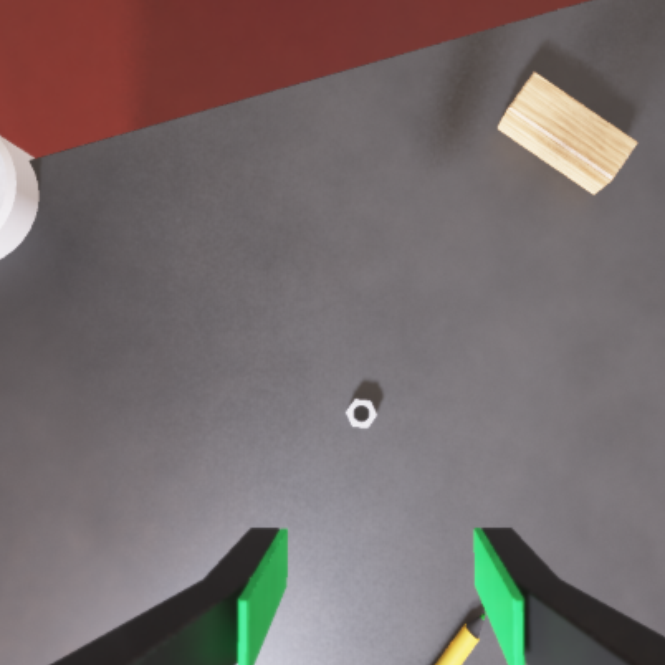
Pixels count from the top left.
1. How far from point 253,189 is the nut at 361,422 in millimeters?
roughly 163 millimetres
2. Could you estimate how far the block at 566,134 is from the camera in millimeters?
roughly 239 millimetres
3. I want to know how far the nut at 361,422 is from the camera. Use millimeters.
roughly 247 millimetres
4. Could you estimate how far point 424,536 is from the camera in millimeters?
roughly 245 millimetres
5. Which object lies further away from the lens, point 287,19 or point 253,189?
point 287,19
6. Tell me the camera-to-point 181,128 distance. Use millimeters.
roughly 285 millimetres
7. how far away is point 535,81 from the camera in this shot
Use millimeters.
roughly 244 millimetres
